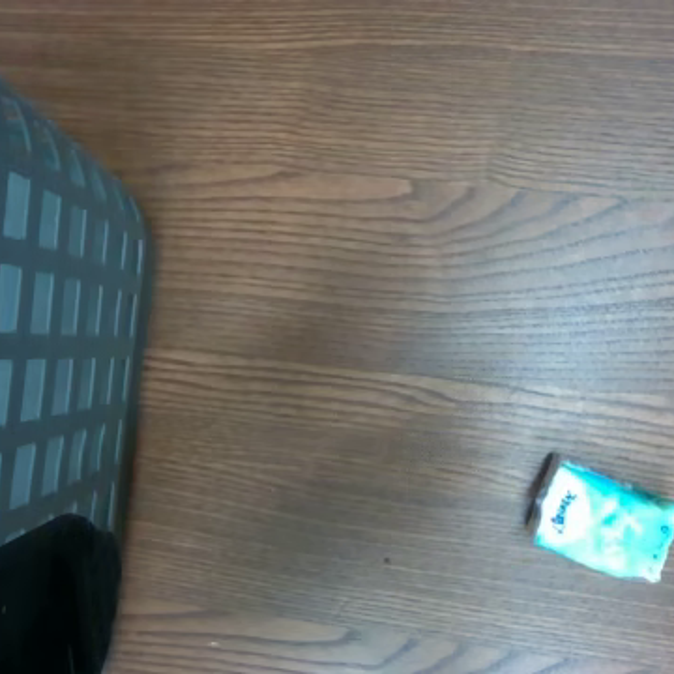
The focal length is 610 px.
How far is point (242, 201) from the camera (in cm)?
39.4
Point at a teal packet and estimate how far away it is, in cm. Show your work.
Position in the image: (601, 523)
Endpoints: (536, 496), (666, 549)
Span in pixels = sqrt((666 - 536)**2 + (549 - 496)**2) = 140 px
Actual span ~ 7.6 cm
Distance from the camera = focal length * actual span / span in pixels = 610 * 7.6 / 140 = 33.1 cm
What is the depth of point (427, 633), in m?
0.38
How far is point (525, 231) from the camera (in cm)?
37.9
